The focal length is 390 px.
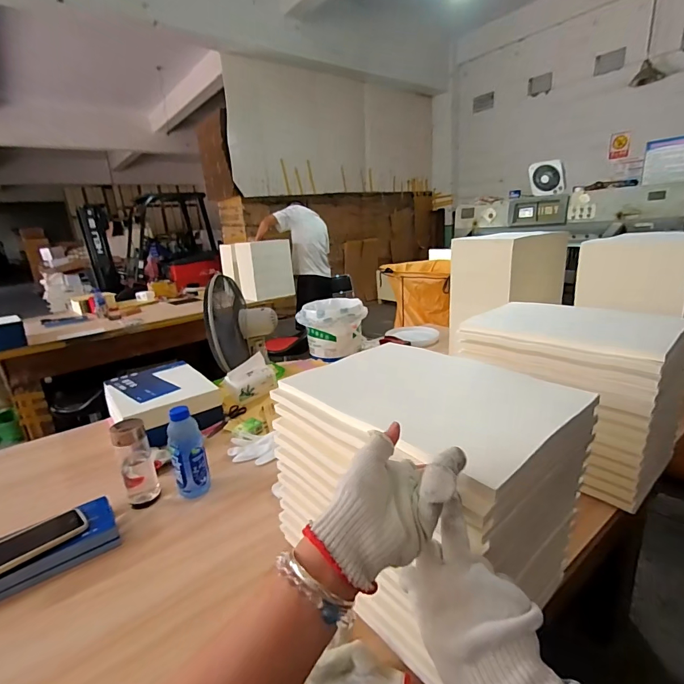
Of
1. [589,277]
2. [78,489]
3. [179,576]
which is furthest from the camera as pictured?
[589,277]

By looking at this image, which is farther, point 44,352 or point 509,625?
point 44,352

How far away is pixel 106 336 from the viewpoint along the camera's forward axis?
7.318ft

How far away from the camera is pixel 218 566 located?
0.647 metres

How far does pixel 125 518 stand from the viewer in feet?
2.571

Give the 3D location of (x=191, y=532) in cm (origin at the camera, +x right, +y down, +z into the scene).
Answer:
(-28.7, 36.5, 73.6)

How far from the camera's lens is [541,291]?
1.404 metres

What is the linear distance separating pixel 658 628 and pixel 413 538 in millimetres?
1516

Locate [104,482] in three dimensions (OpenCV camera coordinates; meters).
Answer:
(-0.591, 0.348, 0.956)

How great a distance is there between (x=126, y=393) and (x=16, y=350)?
4.408 ft

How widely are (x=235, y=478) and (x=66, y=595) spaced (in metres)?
0.349

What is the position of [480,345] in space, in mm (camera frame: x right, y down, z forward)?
(313, 7, 869)

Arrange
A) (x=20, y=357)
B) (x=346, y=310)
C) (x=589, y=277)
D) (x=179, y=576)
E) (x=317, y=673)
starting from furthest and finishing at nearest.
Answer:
(x=20, y=357) → (x=346, y=310) → (x=589, y=277) → (x=179, y=576) → (x=317, y=673)

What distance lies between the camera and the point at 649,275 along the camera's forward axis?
3.298ft

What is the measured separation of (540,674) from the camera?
26.0 centimetres

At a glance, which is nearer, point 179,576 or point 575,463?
point 575,463

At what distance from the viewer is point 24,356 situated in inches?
80.46

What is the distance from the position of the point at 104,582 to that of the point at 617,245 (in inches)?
54.34

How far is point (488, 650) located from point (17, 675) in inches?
25.08

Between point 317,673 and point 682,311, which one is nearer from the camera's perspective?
point 317,673

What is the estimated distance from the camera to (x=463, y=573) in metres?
0.298

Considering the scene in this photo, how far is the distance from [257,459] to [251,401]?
27.8 cm

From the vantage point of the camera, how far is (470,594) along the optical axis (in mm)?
289
